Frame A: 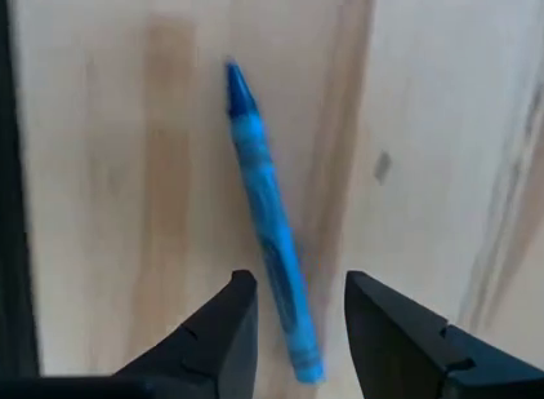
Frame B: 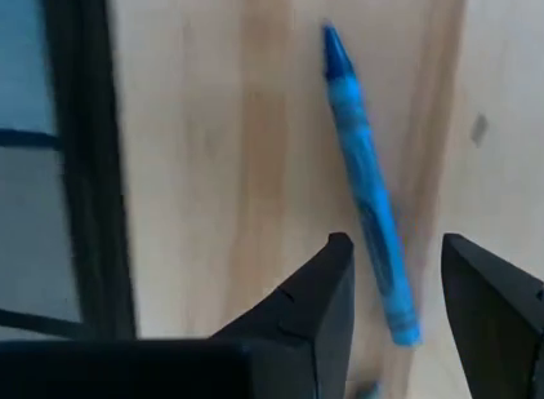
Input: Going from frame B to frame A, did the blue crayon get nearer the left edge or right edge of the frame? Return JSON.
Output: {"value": "left edge"}
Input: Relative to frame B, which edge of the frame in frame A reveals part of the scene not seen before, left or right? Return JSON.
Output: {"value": "right"}
